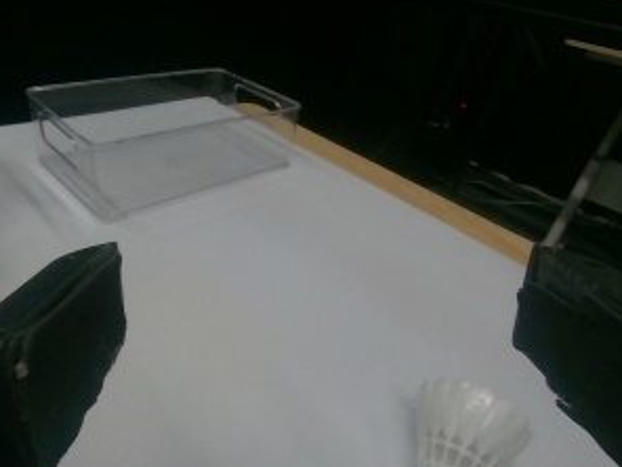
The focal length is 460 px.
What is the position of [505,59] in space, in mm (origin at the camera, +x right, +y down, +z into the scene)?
(691, -621, 1705)

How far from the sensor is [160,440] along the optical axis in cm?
24.8

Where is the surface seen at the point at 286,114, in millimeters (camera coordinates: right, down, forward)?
(-28, -134, 518)

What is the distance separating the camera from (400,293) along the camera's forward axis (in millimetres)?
401

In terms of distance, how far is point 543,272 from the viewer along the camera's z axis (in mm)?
85

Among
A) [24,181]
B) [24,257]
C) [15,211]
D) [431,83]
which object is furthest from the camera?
[431,83]

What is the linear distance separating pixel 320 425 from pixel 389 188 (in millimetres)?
383

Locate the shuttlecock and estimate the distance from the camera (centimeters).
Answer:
(463, 436), 24.3 centimeters

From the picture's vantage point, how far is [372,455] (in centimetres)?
26.8

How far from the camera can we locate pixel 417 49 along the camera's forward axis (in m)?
1.70

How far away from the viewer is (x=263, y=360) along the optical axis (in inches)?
12.24

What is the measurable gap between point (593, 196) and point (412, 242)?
140.4 centimetres

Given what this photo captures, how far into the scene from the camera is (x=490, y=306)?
411 mm

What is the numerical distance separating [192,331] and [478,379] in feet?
0.68

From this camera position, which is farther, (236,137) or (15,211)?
(236,137)

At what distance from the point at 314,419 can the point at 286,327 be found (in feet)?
0.26

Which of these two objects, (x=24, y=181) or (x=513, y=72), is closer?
(x=24, y=181)

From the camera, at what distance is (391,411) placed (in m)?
0.30
